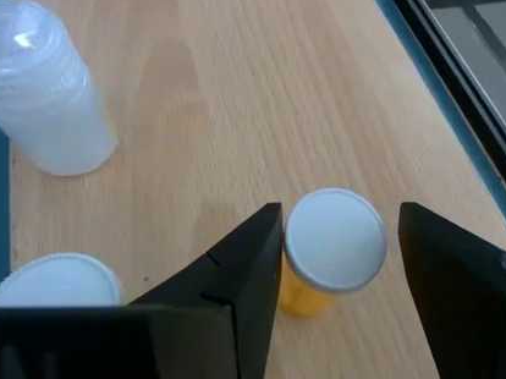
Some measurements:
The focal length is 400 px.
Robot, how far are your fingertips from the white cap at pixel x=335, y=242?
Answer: 1.3 cm.
